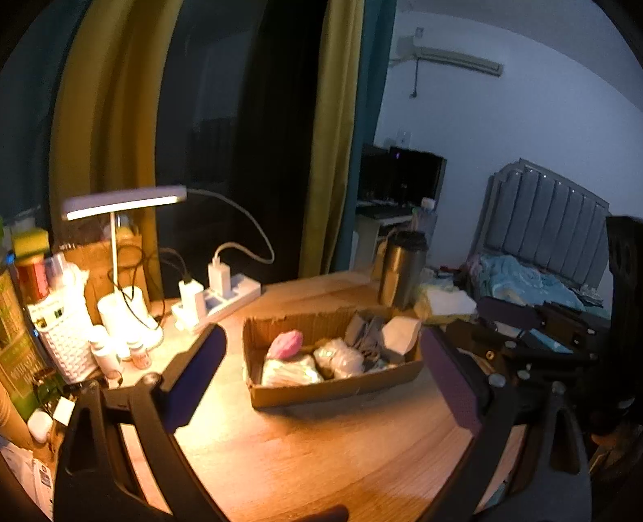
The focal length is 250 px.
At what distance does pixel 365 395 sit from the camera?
1.069 ft

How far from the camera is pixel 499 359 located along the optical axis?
0.354 feet

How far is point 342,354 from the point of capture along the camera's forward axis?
12.46 inches

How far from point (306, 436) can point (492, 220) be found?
213.6 centimetres

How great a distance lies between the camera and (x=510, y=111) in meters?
1.356

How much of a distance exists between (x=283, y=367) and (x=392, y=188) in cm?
178.2

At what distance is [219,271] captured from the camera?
1.469 feet

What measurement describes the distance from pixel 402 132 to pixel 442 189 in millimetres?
589

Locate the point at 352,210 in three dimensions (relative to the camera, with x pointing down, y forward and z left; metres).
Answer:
(-0.243, 1.182, -0.149)

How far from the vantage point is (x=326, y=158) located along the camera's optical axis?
3.059 feet

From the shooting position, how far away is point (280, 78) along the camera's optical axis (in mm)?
821

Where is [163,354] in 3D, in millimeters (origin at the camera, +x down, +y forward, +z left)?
(154, 328, 257)

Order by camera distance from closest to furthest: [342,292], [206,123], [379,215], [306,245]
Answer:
[342,292] → [206,123] → [306,245] → [379,215]

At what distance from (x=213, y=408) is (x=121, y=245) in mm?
290

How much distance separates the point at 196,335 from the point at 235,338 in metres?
0.072

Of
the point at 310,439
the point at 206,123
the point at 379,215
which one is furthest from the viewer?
the point at 379,215

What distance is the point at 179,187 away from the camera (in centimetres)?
24.6

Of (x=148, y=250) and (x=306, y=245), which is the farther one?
(x=306, y=245)

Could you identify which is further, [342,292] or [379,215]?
[379,215]

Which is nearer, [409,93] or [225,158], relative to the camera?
[225,158]

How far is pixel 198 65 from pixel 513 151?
7.290 ft

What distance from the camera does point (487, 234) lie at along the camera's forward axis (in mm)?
1777

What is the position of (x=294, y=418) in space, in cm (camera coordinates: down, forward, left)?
(20.8, 28.1, 3.5)
